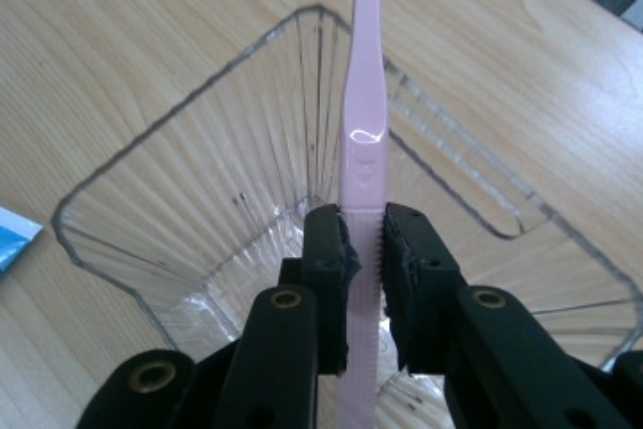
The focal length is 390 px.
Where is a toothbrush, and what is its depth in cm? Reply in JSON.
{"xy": [363, 142], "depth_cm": 9.4}
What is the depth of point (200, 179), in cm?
12.7
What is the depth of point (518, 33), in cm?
25.1
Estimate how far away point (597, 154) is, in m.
0.224
